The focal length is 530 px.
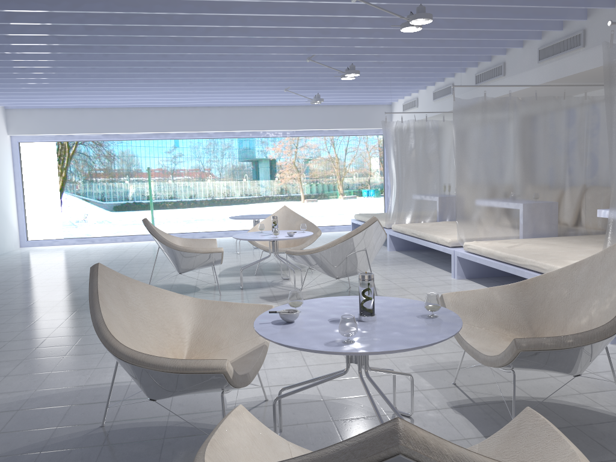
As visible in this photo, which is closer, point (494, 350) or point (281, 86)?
point (494, 350)

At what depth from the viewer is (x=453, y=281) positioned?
5.41 m

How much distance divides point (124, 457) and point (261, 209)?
390 inches

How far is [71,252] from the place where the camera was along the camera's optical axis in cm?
868

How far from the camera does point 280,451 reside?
1.46m

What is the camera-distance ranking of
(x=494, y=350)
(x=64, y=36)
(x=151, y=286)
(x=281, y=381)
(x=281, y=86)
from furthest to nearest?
1. (x=281, y=86)
2. (x=64, y=36)
3. (x=281, y=381)
4. (x=151, y=286)
5. (x=494, y=350)

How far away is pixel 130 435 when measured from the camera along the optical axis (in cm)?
235

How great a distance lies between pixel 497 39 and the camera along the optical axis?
5.51 metres

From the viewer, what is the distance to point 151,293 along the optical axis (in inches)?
101

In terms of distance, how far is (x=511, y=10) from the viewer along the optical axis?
187 inches

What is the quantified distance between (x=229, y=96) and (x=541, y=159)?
517 centimetres

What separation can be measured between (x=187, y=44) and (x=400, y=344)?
175 inches

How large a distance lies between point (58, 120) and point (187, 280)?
529 cm

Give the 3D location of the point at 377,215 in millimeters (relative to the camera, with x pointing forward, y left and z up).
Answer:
(9292, -1210, 278)

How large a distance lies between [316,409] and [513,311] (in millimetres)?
1131

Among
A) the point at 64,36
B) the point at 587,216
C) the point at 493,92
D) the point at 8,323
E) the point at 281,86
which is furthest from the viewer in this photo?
the point at 281,86

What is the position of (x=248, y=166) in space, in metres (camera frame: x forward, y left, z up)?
(11.83, 1.31, 1.43)

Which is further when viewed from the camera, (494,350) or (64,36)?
(64,36)

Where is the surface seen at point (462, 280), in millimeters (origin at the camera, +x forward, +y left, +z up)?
(5457, -1578, -508)

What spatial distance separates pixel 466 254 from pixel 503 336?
2719mm

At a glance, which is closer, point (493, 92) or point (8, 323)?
point (8, 323)

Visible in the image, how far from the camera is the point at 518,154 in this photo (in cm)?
556

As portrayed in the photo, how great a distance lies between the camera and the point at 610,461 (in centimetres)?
202
